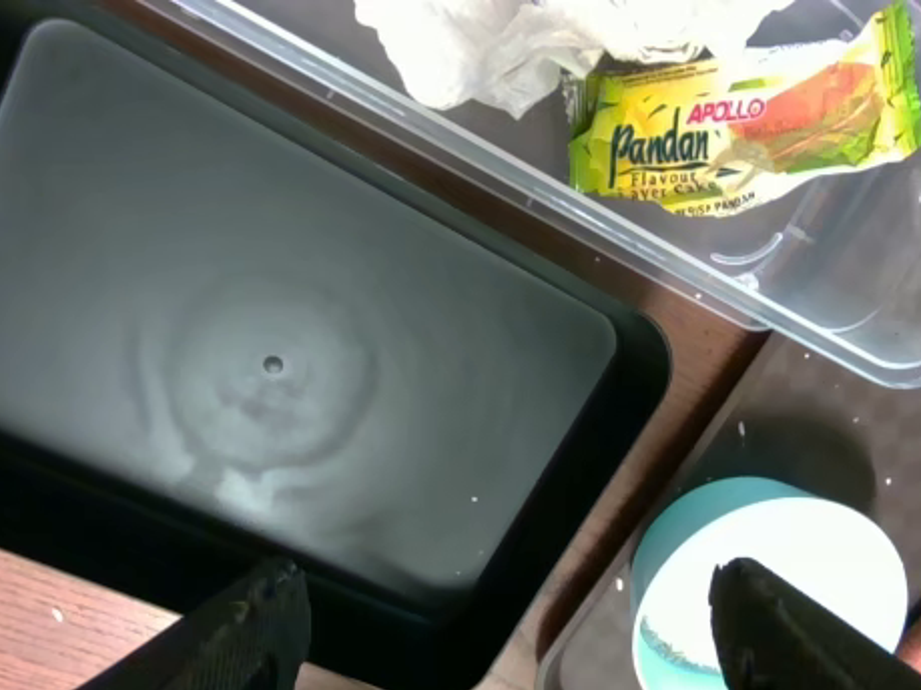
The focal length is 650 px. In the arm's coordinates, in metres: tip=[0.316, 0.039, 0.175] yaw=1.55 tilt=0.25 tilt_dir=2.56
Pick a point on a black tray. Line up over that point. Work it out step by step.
Black tray: at (263, 362)
Where the gripper would land: (445, 334)
Offset right in the image ~ -0.075 m
Offset up in the image ~ -0.012 m
Image right, in the arm's axes = (cos(yaw), sin(yaw)) = (cos(1.55), sin(1.55)) = (0.021, 1.000)
Image up, in the arm's axes = (-sin(yaw), cos(yaw)) = (-1.000, 0.021)
Move = offset right * image right + offset up * image up = -0.075 * (0.021, 1.000) + (-0.012) * (-1.000, 0.021) = (0.010, -0.075) m
New position = tip + move = (0.316, 0.039) + (0.010, -0.075) = (0.326, -0.036) m
Length of the move = sqrt(0.010**2 + (-0.075)**2) = 0.076 m
Lined up before the move (within 0.02 m)? 0.076 >= 0.02, so no
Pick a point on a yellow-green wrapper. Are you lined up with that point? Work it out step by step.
Yellow-green wrapper: at (743, 129)
Where the gripper would land: (445, 334)
Offset right in the image ~ 0.113 m
Offset up in the image ~ 0.082 m
Image right, in the arm's axes = (cos(yaw), sin(yaw)) = (cos(1.55), sin(1.55)) = (0.021, 1.000)
Image up, in the arm's axes = (-sin(yaw), cos(yaw)) = (-1.000, 0.021)
Move = offset right * image right + offset up * image up = 0.113 * (0.021, 1.000) + 0.082 * (-1.000, 0.021) = (-0.080, 0.115) m
New position = tip + move = (0.316, 0.039) + (-0.080, 0.115) = (0.236, 0.154) m
Length of the move = sqrt((-0.080)**2 + 0.115**2) = 0.140 m
Lined up (within 0.02 m)? 0.140 >= 0.02, so no
